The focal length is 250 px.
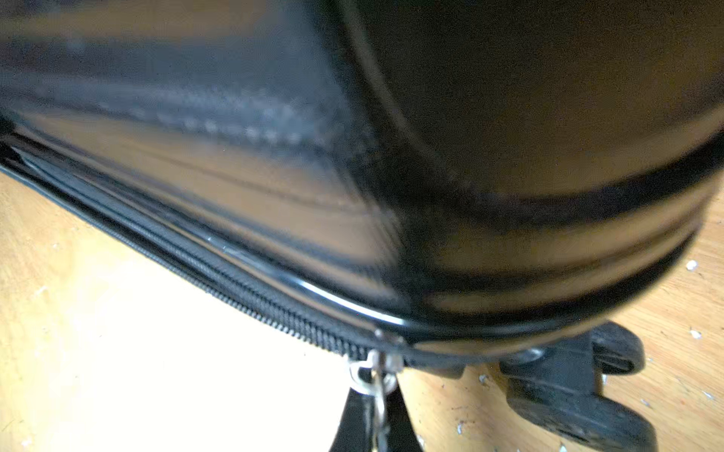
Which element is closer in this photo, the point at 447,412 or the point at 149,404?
the point at 447,412

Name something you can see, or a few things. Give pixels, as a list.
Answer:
- zippers (234, 286)
- wheel (580, 400)

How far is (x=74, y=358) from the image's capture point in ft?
0.62

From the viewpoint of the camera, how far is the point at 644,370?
0.14m

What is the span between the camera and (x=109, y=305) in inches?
8.21

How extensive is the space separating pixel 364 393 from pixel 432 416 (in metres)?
0.09

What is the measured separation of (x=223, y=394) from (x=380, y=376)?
14.0 cm

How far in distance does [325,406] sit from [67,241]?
0.31 metres

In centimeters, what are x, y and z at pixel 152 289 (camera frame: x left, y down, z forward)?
(17.4, 5.0, 21.1)

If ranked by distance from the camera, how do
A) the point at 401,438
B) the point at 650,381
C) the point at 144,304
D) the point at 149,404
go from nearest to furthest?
1. the point at 401,438
2. the point at 650,381
3. the point at 149,404
4. the point at 144,304

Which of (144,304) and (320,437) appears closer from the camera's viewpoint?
(320,437)

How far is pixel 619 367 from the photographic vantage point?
4.72 inches

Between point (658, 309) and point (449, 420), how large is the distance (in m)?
0.14

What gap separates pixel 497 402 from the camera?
13.8 cm

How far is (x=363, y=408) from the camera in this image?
0.233 ft

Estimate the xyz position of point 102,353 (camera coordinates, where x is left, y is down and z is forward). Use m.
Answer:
(0.192, 0.089, 0.187)

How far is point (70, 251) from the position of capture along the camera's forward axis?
0.25 m

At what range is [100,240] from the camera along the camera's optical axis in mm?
248
